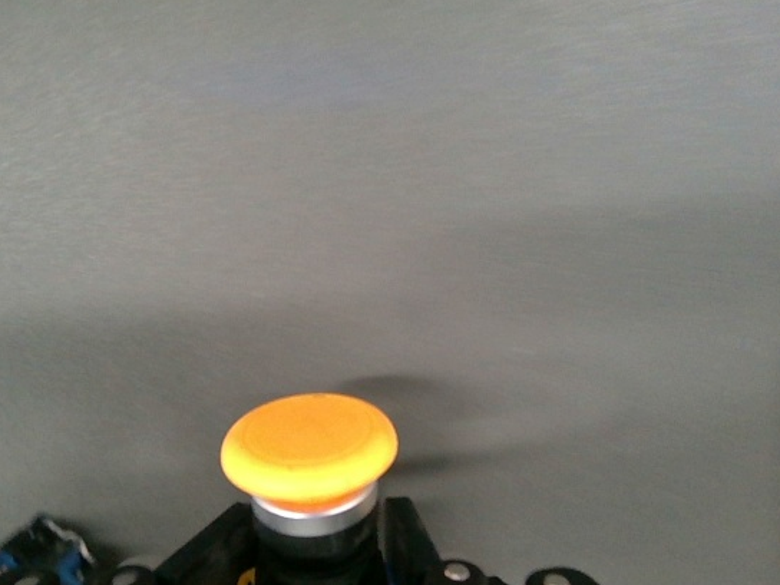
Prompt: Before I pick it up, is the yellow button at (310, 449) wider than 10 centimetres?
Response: No.

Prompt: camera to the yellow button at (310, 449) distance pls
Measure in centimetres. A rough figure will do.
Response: The yellow button at (310, 449) sits 13 centimetres from the camera.

